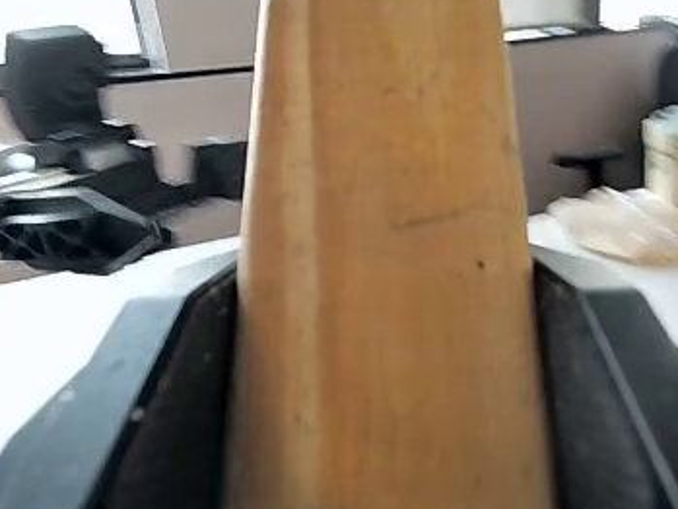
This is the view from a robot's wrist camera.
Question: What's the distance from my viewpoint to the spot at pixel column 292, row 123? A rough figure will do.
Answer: About 0.09m from the camera.

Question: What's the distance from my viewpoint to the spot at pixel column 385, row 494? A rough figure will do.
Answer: About 0.07m from the camera.

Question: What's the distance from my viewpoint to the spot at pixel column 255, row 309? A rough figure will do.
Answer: About 0.08m from the camera.

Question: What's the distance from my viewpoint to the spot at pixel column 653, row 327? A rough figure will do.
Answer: About 0.06m from the camera.

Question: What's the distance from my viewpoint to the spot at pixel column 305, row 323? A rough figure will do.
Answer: About 0.08m from the camera.

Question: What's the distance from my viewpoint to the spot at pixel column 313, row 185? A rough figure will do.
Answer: About 0.08m from the camera.

